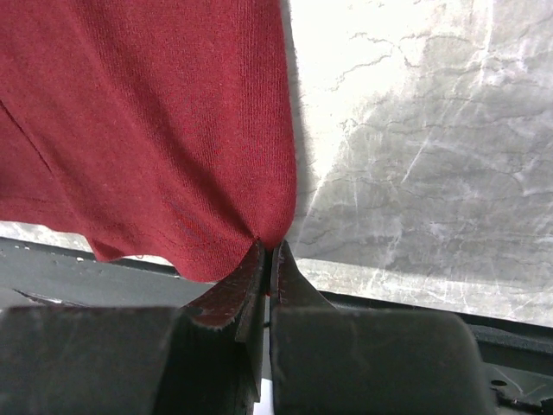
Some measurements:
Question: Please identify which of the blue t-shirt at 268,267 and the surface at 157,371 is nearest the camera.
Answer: No blue t-shirt in this image.

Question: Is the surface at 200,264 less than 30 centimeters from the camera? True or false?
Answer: True.

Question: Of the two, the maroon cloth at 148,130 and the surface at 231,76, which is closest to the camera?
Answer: The surface at 231,76.

